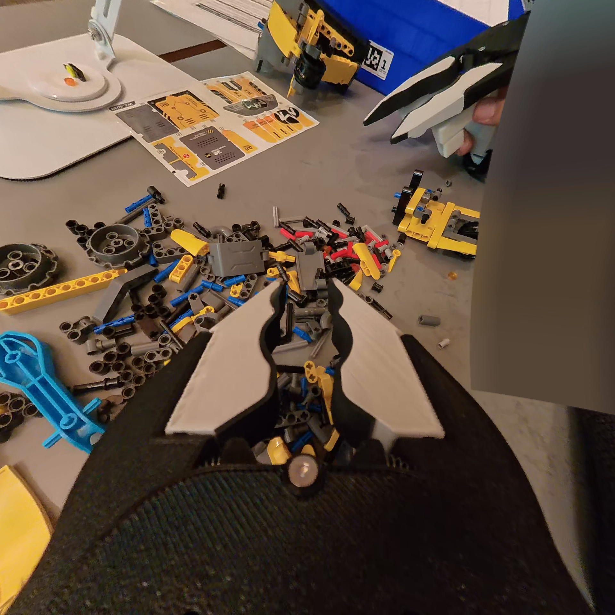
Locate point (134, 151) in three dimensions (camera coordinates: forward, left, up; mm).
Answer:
(243, 163, 147)

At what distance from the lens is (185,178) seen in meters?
0.240

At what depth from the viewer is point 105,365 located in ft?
0.507

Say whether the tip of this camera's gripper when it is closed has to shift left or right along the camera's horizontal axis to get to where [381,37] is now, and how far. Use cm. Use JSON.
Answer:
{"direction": "right", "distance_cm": 9.7}

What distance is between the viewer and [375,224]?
26.1 cm

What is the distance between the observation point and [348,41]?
1.022 feet

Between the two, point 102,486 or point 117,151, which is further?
point 117,151

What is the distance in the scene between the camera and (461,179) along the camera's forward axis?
1.069 ft

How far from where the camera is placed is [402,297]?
228 mm

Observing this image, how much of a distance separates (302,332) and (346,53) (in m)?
0.357

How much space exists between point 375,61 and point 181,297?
421 mm

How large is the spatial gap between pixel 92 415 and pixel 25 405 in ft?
0.107

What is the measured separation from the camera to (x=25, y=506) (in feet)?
0.404

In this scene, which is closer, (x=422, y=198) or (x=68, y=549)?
(x=68, y=549)

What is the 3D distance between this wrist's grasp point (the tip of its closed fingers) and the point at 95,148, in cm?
24.1

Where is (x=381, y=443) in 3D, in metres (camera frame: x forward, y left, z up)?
(0.063, -0.018, -0.033)

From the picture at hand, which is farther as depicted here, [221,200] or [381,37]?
[381,37]

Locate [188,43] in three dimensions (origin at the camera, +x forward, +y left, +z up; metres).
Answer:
(0.344, 0.159, 0.353)

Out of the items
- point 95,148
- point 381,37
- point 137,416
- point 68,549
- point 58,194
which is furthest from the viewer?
point 381,37

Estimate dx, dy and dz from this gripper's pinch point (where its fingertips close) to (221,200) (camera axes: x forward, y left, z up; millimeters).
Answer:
(84, 78, 83)

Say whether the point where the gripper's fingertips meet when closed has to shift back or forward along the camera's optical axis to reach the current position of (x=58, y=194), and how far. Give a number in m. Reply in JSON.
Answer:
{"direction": "forward", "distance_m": 0.054}

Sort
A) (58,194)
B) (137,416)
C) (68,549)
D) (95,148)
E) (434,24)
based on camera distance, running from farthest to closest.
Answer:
(434,24) → (95,148) → (58,194) → (137,416) → (68,549)

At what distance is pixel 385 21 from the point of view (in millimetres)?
322

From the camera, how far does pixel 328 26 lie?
0.991ft

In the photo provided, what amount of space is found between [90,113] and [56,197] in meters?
0.108

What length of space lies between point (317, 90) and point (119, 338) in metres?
0.393

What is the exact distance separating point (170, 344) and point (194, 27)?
47.4cm
